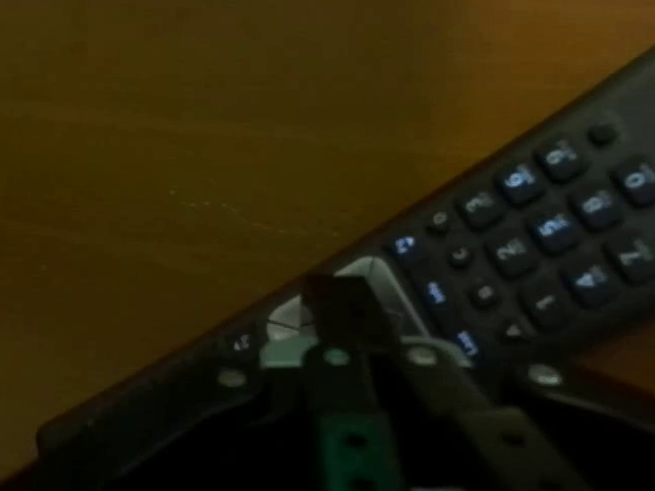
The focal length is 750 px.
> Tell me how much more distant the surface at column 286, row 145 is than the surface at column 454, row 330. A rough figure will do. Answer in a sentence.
The depth gap between the surface at column 454, row 330 and the farther surface at column 286, row 145 is 5 centimetres.
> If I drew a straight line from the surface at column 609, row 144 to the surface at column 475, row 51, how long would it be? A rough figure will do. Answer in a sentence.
A straight line from the surface at column 609, row 144 to the surface at column 475, row 51 would be 5 centimetres long.
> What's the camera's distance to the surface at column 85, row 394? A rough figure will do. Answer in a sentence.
The surface at column 85, row 394 is at a depth of 23 centimetres.
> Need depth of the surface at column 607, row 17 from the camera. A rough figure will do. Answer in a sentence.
The camera sees the surface at column 607, row 17 at a depth of 20 centimetres.
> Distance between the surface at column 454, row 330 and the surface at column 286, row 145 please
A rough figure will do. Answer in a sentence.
The direct distance between the surface at column 454, row 330 and the surface at column 286, row 145 works out to 8 centimetres.
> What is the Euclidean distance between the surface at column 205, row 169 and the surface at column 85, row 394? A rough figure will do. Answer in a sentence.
The distance separating the surface at column 205, row 169 and the surface at column 85, row 394 is roughly 8 centimetres.
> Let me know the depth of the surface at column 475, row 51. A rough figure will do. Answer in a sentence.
By my estimate, the surface at column 475, row 51 is 21 centimetres from the camera.
